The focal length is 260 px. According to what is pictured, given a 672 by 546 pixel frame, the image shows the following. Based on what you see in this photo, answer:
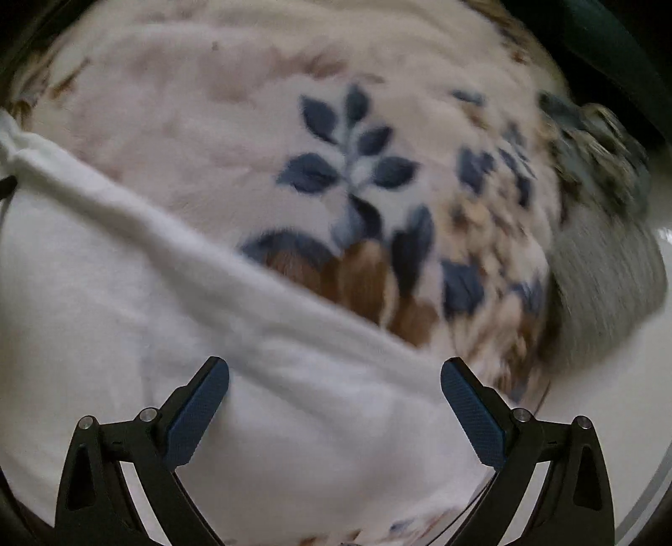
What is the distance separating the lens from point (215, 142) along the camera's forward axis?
96 mm

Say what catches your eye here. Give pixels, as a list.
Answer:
- white pants [105, 273]
- floral fleece blanket [294, 126]

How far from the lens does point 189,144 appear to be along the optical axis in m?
0.092
